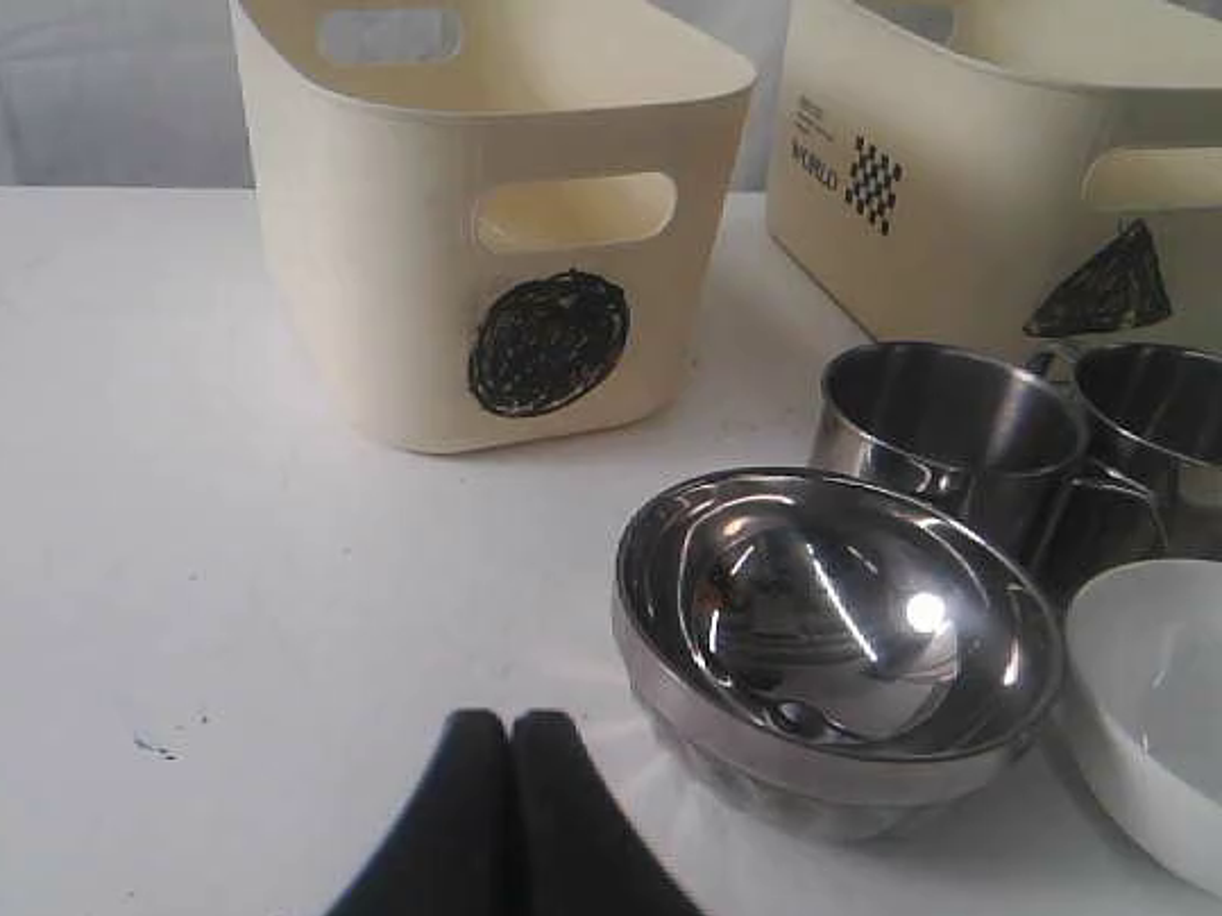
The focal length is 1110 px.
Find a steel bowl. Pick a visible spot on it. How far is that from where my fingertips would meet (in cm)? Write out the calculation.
Where the fingertips would meet: pixel (508, 791), depth ≈ 12.0 cm
Steel bowl: pixel (837, 647), depth ≈ 31.1 cm
Ahead = object depth - fingertip depth = 31.1 - 12.0 = 19.1 cm
Right of the fingertips ≈ 9.4 cm
Down from the fingertips ≈ 1.1 cm
Straight-line distance = √(ahead² + right² + down²) = √(19.1² + 9.4² + 1.1²) = 21.3 cm
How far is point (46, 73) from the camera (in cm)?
70.4
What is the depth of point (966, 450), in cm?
40.7
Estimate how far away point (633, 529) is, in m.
0.322
